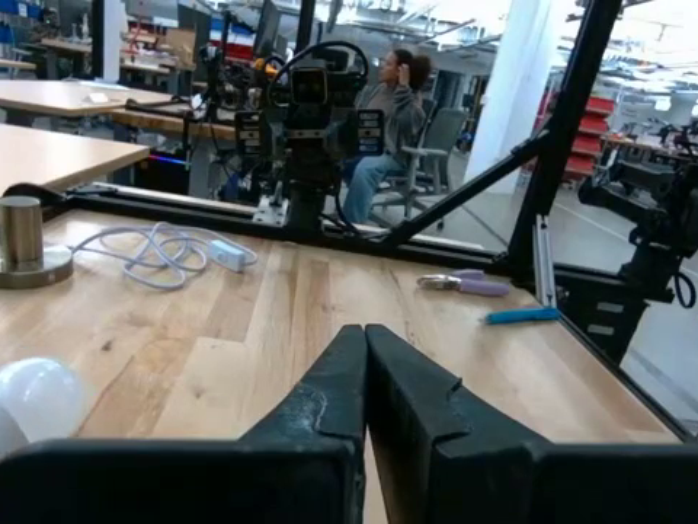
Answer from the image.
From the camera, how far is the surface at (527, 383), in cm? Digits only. 47.7
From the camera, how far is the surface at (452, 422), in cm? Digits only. 6.3
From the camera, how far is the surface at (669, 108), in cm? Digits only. 448.1
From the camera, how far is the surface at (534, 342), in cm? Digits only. 57.4
